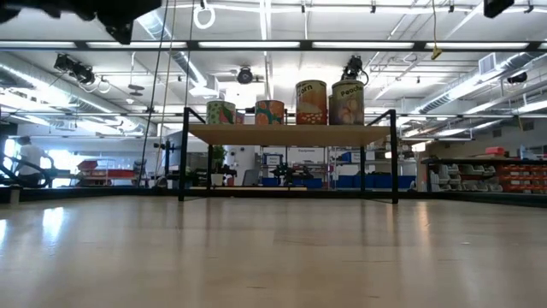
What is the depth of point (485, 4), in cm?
46.1
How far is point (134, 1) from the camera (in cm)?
36.9
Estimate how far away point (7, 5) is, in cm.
36.5
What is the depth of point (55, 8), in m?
0.35
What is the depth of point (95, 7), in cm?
36.3
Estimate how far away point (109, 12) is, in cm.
37.5
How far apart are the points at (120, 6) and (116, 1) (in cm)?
1.0
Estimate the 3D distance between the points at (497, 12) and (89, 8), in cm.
60.8
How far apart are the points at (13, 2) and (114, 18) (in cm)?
11.8
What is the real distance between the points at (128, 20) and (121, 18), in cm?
1.0
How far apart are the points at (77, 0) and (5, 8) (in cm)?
10.9
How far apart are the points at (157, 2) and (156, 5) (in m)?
0.004
